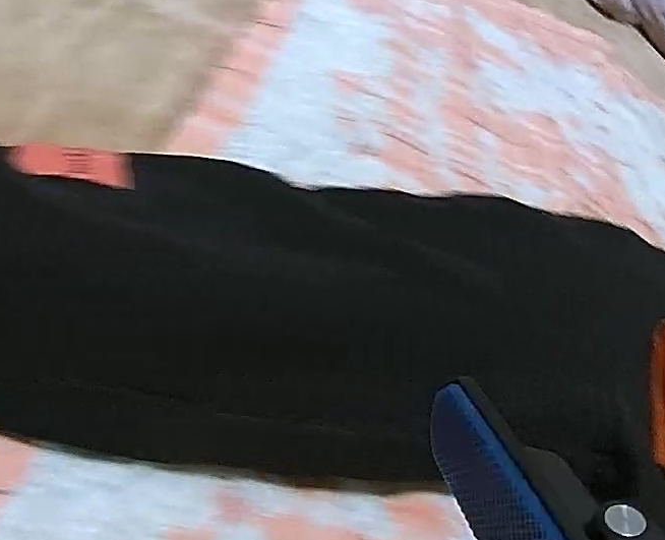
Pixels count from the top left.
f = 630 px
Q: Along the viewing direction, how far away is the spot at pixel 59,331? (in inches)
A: The spot at pixel 59,331 sits about 6.4 in away.
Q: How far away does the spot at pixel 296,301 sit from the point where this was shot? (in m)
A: Around 0.209 m.
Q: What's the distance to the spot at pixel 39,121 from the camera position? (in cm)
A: Maybe 22.5 cm.
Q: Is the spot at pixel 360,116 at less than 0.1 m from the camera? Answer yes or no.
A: No
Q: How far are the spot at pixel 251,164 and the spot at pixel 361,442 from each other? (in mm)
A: 127 mm
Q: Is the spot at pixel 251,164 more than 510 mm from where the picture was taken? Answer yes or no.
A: No
